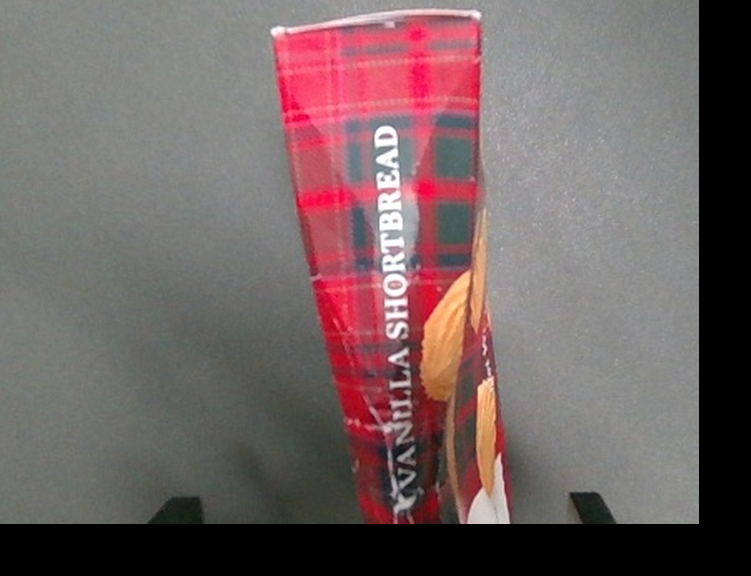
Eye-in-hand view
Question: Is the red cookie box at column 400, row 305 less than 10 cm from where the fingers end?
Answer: Yes

